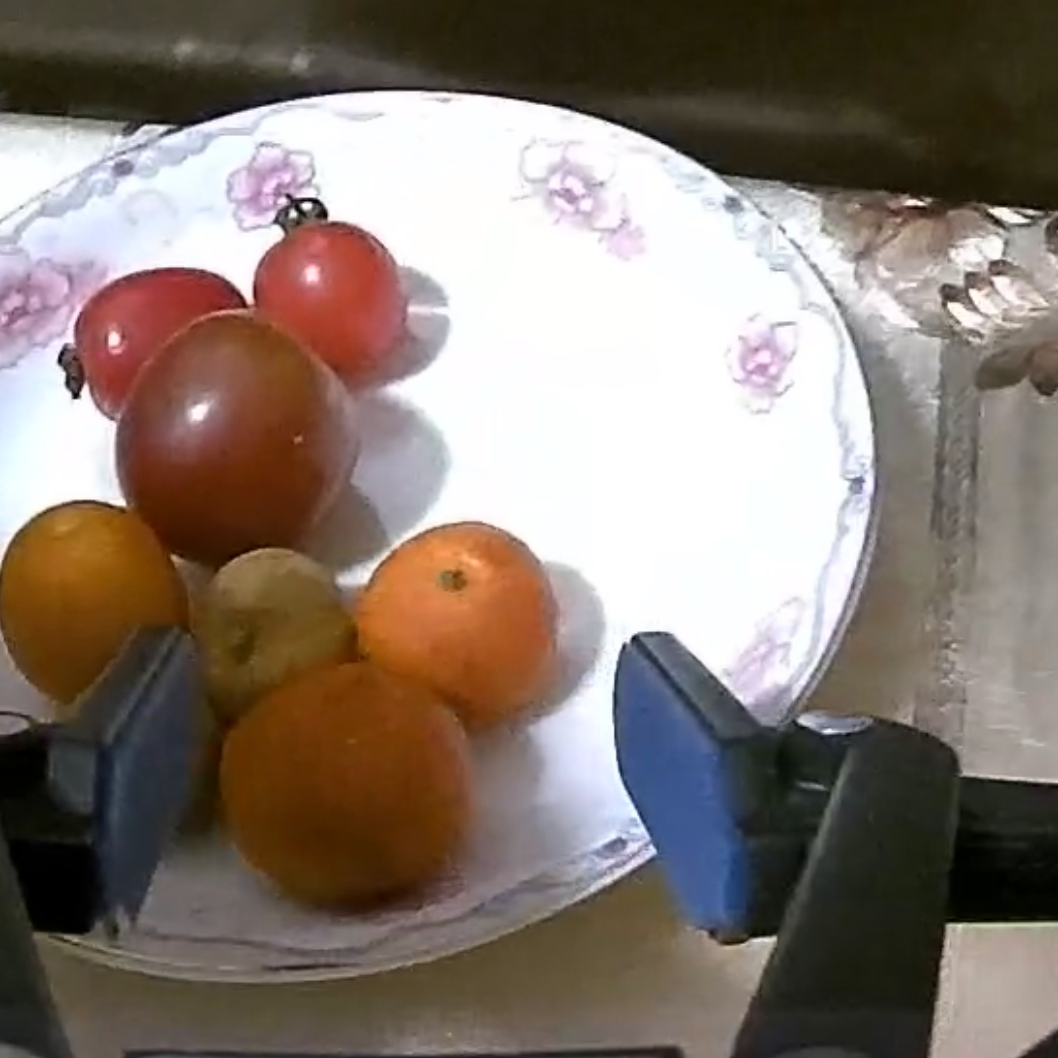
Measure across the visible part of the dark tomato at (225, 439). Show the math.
True size ≈ 3.7 cm
Opposite edges: (141, 372), (320, 515)
Size in pixels = √((320 − 141)² + (515 − 372)²) = 229 px
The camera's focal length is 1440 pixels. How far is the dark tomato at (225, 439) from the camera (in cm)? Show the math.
Distance = focal length × true size / size in pixels = 1440 × 3.7 / 229 = 23.3 cm
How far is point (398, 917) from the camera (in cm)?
18.1
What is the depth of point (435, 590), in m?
0.211
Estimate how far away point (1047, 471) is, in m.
0.244
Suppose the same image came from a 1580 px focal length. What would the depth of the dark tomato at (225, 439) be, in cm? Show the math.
Distance = focal length × true size / size in pixels = 1580 × 3.7 / 229 = 25.5 cm
